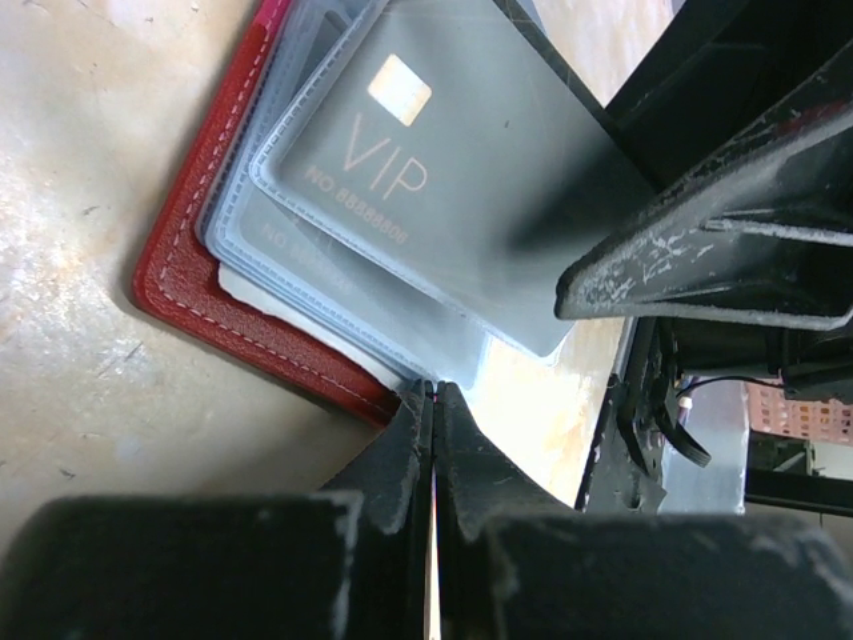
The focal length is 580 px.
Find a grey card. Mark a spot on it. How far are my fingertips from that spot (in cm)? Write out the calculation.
Where the fingertips would meet: at (433, 395), depth ≈ 14.9 cm
Grey card: at (445, 200), depth ≈ 11.9 cm
Forward = object depth - fingertip depth = 11.9 - 14.9 = -3.0 cm
Right of the fingertips ≈ 0.3 cm
Down from the fingertips ≈ -4.4 cm
Straight-line distance = sqrt(forward^2 + right^2 + down^2) = sqrt((-3.0)^2 + 0.3^2 + (-4.4)^2) = 5.3 cm
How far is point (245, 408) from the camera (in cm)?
11.0
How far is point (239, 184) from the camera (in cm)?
9.9
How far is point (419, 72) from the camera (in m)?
0.106
